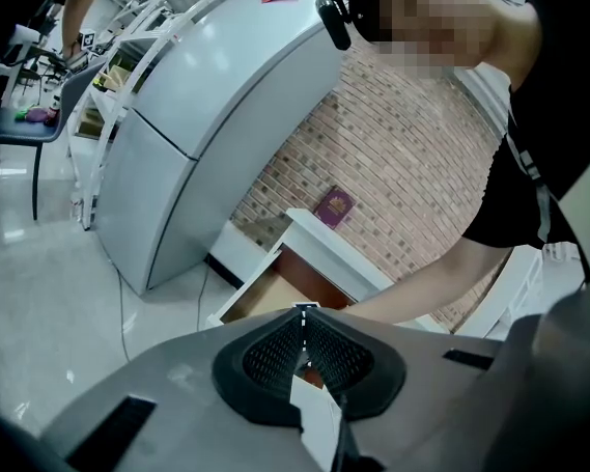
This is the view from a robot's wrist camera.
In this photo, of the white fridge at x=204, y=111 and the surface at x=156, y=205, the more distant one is the surface at x=156, y=205.
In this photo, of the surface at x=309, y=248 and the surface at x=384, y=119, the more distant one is the surface at x=384, y=119.
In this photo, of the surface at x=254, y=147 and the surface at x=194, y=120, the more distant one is the surface at x=254, y=147.
